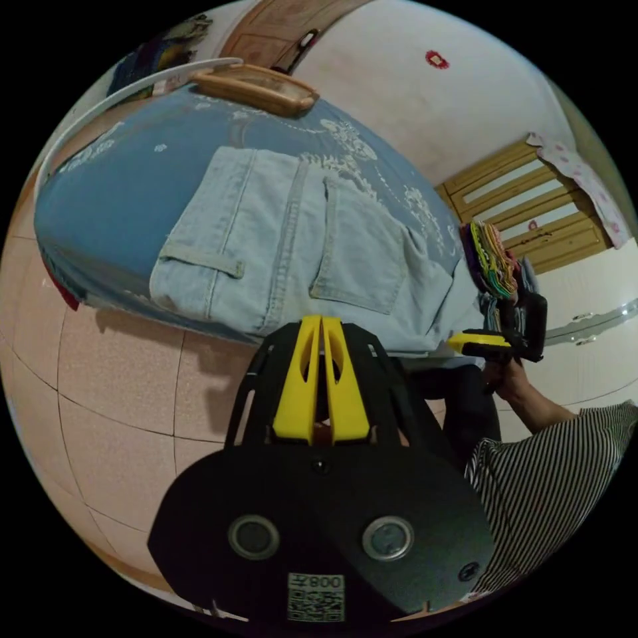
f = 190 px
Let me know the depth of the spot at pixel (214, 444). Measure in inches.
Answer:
About 30.7 in
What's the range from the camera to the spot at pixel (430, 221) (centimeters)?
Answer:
About 72.3 cm
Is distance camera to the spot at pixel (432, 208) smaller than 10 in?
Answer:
No
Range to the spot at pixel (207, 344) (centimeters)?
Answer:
About 86.9 cm
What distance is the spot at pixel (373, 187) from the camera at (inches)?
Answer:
About 20.3 in
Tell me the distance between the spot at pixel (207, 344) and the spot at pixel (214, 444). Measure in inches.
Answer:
About 21.6 in
